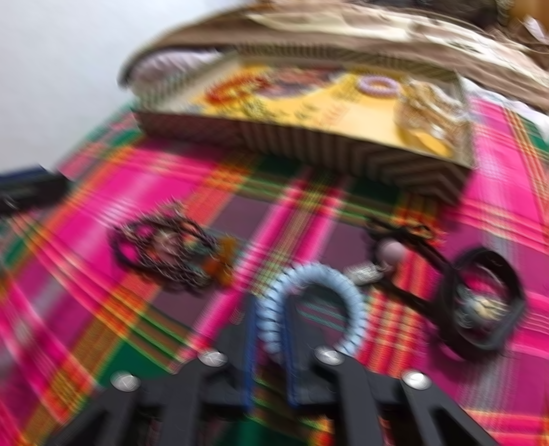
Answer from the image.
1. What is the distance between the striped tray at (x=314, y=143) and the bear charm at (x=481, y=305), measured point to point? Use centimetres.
Just about 14.6cm.
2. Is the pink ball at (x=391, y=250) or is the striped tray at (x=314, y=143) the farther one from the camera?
The striped tray sits farther back.
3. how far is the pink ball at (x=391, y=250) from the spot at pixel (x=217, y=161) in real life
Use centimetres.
My estimate is 15.6cm.
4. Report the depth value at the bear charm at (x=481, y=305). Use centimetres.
I'd say 10.8cm.
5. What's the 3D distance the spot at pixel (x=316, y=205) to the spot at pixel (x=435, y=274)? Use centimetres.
Approximately 8.7cm.
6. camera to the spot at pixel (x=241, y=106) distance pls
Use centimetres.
28.5cm or so.
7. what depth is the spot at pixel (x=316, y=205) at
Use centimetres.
About 18.2cm from the camera.
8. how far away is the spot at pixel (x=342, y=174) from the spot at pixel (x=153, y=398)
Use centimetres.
Somewhere around 18.1cm.
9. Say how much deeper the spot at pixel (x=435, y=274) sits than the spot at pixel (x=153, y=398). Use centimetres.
That's about 7.9cm.
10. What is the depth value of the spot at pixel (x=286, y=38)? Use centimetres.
The spot at pixel (x=286, y=38) sits about 63.4cm away.
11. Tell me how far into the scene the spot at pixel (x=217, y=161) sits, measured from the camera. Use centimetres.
Approximately 22.8cm.
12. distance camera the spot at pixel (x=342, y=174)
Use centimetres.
Close to 19.9cm.
